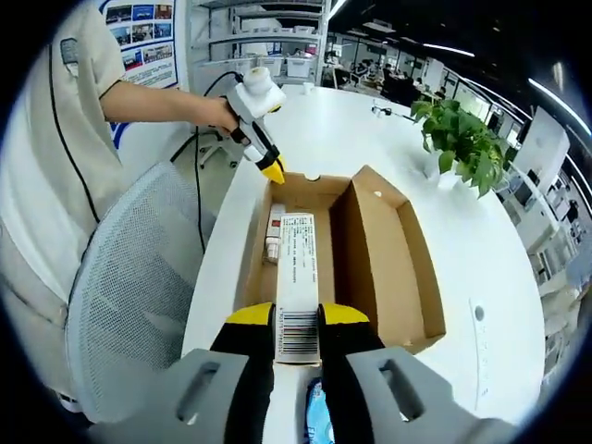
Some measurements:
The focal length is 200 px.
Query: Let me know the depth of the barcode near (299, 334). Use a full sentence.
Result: The distance from the camera to the barcode near (299, 334) is 100 mm.
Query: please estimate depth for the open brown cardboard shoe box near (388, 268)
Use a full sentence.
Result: In this image, the depth of the open brown cardboard shoe box near (388, 268) is roughly 260 mm.
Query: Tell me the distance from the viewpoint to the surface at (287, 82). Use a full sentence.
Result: The estimated depth of the surface at (287, 82) from the camera is 1742 mm.
